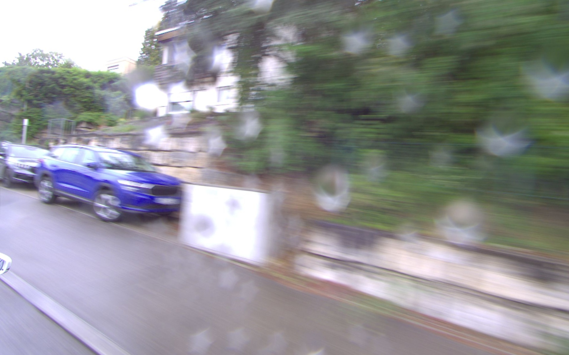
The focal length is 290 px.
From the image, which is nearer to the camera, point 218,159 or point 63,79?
point 218,159

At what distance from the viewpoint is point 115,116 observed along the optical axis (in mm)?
18286

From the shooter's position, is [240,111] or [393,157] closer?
[393,157]

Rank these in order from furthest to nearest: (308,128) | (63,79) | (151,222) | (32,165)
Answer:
(63,79), (32,165), (151,222), (308,128)

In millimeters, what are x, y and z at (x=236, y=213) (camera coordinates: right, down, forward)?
(-831, 446, 4874)

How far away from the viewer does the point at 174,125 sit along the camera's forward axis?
38.1 ft

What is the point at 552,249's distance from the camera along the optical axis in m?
3.53

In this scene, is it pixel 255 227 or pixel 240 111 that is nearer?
pixel 255 227

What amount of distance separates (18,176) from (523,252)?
1331 cm

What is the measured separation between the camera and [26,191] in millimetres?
9900

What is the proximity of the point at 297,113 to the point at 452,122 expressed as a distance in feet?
9.17

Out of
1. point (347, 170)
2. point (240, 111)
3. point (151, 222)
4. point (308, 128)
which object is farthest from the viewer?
point (240, 111)

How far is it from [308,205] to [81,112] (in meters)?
17.3

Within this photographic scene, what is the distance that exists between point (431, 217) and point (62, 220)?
736 centimetres

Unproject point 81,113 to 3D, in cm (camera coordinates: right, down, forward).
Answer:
(-1174, -399, 1684)

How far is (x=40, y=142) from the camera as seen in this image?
15238mm

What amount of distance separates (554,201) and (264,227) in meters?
4.28

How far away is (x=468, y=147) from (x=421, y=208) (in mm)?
1359

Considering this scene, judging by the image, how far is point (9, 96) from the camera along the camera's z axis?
591 inches

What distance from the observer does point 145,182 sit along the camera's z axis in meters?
6.56

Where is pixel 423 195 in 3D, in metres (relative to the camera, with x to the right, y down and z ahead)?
(2.10, 0.14, 4.45)

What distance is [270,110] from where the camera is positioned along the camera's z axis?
20.6 feet

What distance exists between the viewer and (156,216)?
7955 mm
